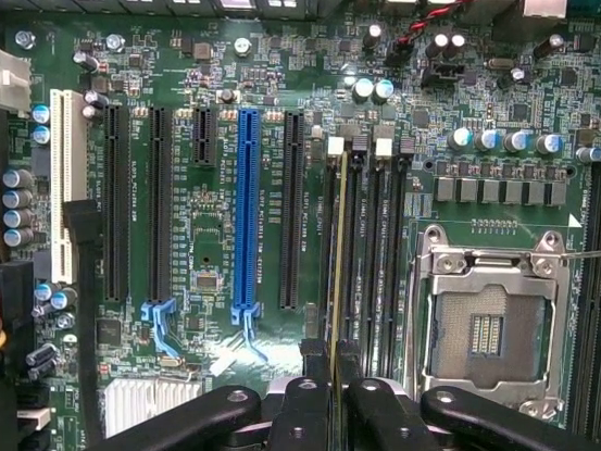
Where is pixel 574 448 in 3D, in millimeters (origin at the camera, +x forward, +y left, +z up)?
(81, -53, -43)

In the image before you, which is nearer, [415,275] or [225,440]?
[225,440]

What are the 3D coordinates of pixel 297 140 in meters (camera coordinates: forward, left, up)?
(0.195, 0.001, 0.039)

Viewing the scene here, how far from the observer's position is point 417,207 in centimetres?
20.1

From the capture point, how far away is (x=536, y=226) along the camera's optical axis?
0.657ft

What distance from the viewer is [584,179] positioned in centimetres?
19.8

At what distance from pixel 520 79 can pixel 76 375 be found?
25.5 centimetres

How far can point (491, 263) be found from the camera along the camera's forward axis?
0.655 feet

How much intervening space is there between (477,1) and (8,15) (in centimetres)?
20.9

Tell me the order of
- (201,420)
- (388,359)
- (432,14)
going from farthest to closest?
(388,359)
(432,14)
(201,420)

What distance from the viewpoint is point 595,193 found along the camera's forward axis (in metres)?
0.20

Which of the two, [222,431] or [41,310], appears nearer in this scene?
[222,431]

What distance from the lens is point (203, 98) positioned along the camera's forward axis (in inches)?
7.81

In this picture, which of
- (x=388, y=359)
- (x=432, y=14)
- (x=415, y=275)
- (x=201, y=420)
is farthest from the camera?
(x=388, y=359)

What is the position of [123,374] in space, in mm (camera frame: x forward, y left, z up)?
(212, 88, -74)

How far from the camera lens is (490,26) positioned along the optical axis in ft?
0.63

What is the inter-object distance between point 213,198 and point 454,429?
14.4cm

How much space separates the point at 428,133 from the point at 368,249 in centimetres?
6.1

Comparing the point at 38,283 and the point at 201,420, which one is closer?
the point at 201,420

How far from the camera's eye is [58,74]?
0.20 m

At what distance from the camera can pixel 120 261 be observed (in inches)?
7.83

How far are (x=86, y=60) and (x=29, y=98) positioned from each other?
0.04m
